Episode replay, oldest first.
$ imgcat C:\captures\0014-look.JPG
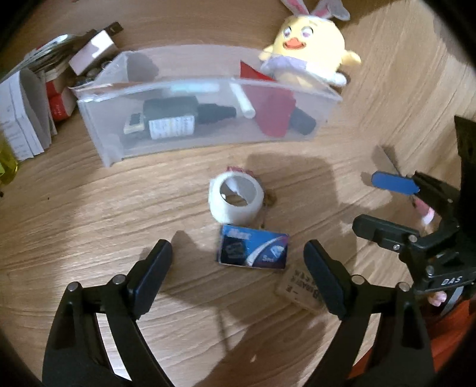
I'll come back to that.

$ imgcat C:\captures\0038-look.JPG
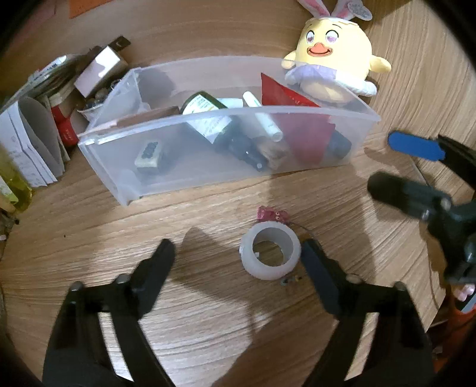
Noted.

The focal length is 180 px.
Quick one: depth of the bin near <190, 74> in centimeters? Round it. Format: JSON {"value_cm": 20}
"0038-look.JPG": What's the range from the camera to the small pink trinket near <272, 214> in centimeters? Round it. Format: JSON {"value_cm": 14}
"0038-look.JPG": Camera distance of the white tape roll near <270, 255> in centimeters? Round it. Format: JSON {"value_cm": 13}
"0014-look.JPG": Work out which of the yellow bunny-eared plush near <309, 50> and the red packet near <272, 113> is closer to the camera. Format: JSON {"value": "red packet"}
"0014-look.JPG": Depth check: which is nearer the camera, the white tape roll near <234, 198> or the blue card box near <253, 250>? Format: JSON {"value": "blue card box"}
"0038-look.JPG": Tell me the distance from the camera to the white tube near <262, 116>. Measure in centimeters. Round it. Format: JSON {"value_cm": 11}
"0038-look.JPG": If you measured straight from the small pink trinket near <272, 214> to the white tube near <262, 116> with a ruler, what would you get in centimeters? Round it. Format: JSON {"value_cm": 8}
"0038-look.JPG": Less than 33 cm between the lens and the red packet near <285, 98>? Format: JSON {"value": true}
